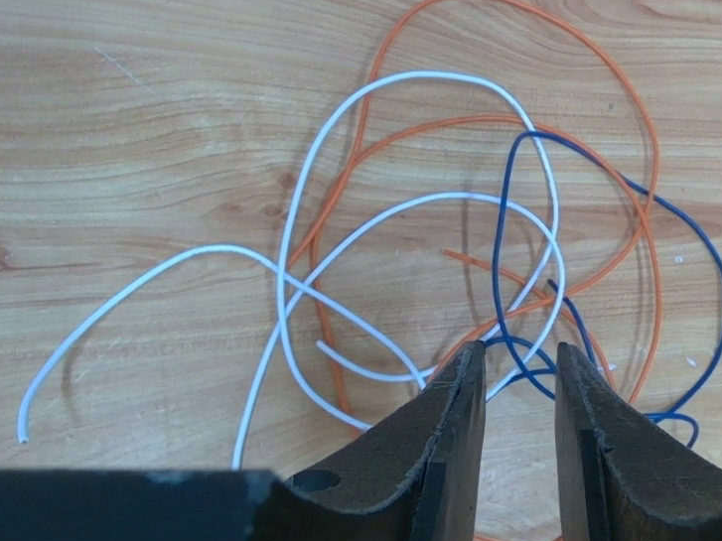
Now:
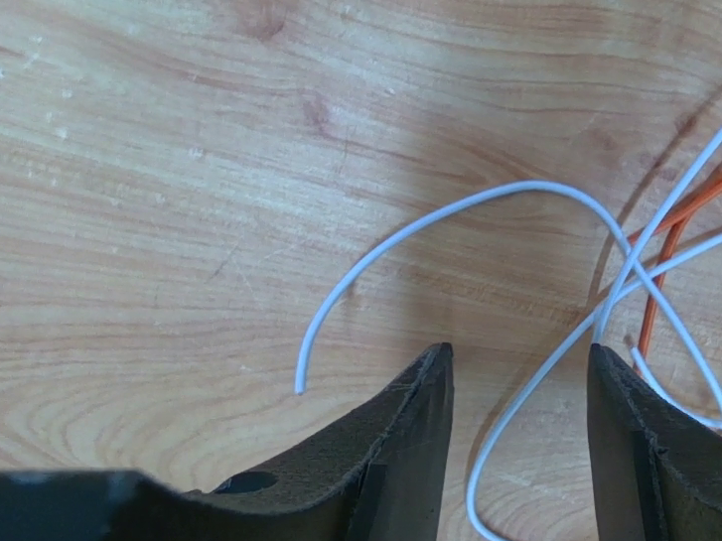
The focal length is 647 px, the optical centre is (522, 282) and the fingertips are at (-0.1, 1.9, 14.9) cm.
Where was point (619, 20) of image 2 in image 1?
[212, 131]
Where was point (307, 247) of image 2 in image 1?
[17, 360]
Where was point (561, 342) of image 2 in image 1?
[259, 363]
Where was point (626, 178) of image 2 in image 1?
[261, 227]
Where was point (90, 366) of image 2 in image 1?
out of view
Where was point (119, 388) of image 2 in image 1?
out of view
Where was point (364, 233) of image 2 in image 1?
[64, 332]
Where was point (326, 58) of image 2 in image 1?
out of view
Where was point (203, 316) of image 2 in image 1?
out of view
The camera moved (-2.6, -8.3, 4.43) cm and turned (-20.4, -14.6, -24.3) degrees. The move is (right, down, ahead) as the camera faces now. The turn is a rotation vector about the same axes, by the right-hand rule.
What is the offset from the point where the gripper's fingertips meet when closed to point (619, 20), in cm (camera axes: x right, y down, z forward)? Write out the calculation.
In image 1: (212, 131)
Lens distortion: small
Corrected for the turn = (212, 131) rotated by (20.4, 14.6, 24.3) degrees = (502, -218)
Shift in y = -218 − 20 = -238 px
Pixels from centre = -218 − 282 = -500 px
Depth = (focal length × move down − pixels from centre × move ahead) / shift = (647 × (-8.3) − (-500) × 4.43) / (-238) = (-5370.1 − (-2215)) / (-238) = -3155.1 / (-238) = 13.3 cm
Right of the camera = (x − centre x) × depth / focal length = (619 − 522) × 13.3 / 647 = 2.0 cm
Down from the camera = (y − centre y) × depth / focal length = (20 − 282) × 13.3 / 647 = -5.4 cm
Offset = (right, down, depth) − fingertips = (2.0, -5.4, 13.3) − (-0.1, 1.9, 14.9) = (2.1, -7.3, -1.6) cm
Between the fingers? no
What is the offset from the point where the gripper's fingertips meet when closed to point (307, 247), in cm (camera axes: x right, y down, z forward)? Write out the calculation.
In image 1: (17, 360)
Lens distortion: small
Corrected for the turn = (17, 360) rotated by (20.4, 14.6, 24.3) degrees = (272, -31)
Shift in y = -31 − 247 = -278 px
Pixels from centre = -31 − 282 = -313 px
Depth = (focal length × move down − pixels from centre × move ahead) / shift = (647 × (-8.3) − (-313) × 4.43) / (-278) = (-5370.1 − (-1386.59)) / (-278) = -3983.51 / (-278) = 14.3 cm
Right of the camera = (x − centre x) × depth / focal length = (307 − 522) × 14.3 / 647 = -4.8 cm
Down from the camera = (y − centre y) × depth / focal length = (247 − 282) × 14.3 / 647 = -0.8 cm
Offset = (right, down, depth) − fingertips = (-4.8, -0.8, 14.3) − (-0.1, 1.9, 14.9) = (-4.7, -2.7, -0.6) cm
Between the fingers? no
